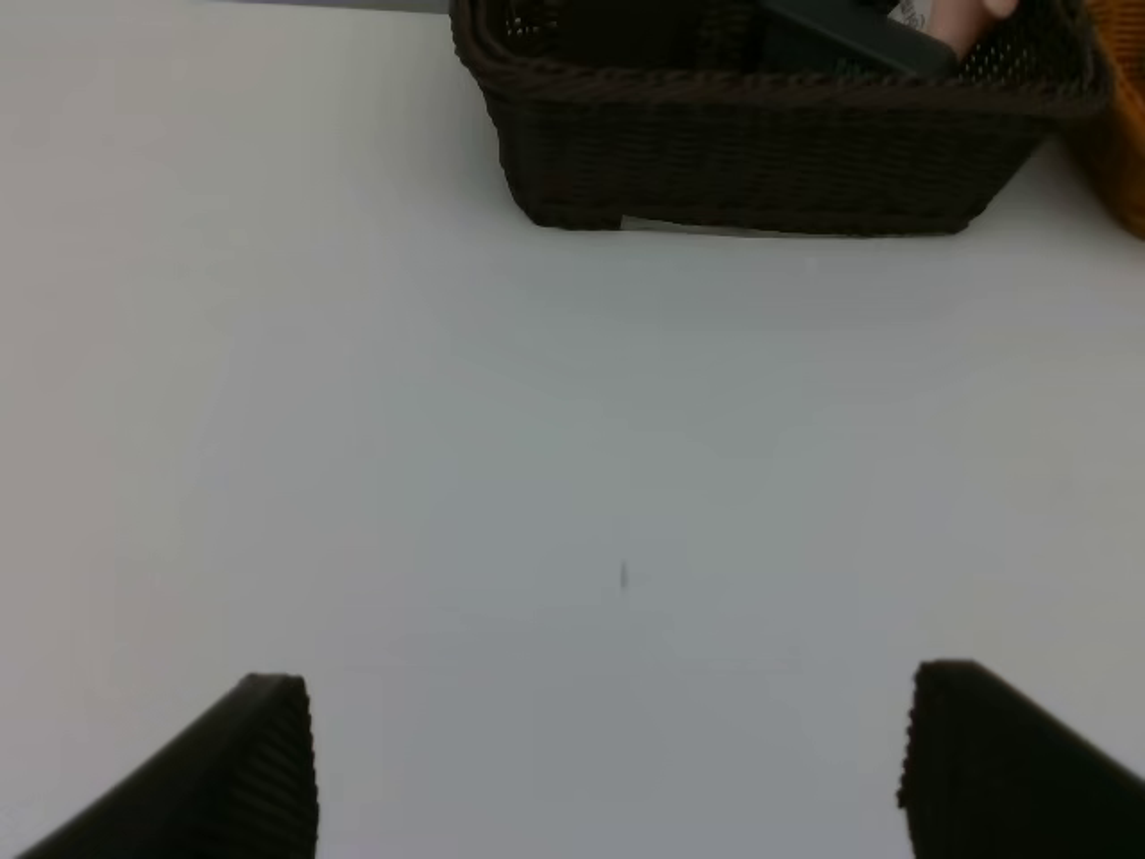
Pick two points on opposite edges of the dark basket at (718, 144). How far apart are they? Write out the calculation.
Real size ~ 25.4 cm
Opposite edges: (492, 117), (1081, 117)
Size in the image = 1081 - 492 = 589 px
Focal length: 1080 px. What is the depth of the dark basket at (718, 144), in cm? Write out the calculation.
Distance = focal length * real size / size in the image = 1080 * 25.4 / 589 = 46.6 cm
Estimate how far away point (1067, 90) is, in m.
0.471
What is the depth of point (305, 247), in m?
0.494
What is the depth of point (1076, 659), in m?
0.416
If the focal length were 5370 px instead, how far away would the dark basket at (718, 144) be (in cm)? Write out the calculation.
Distance = focal length * real size / size in the image = 5370 * 25.4 / 589 = 231.6 cm
